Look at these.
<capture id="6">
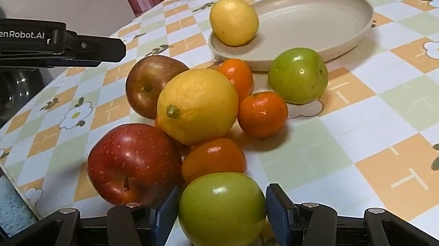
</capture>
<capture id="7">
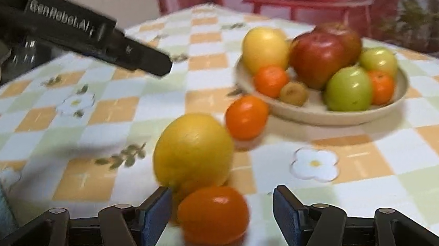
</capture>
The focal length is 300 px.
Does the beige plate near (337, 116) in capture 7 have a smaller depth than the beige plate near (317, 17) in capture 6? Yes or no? yes
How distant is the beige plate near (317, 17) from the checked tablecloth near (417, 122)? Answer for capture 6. about 217 millimetres
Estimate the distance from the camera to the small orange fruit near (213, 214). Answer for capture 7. about 141 millimetres
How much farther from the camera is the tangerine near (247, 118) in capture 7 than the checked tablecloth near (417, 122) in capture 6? 60 millimetres
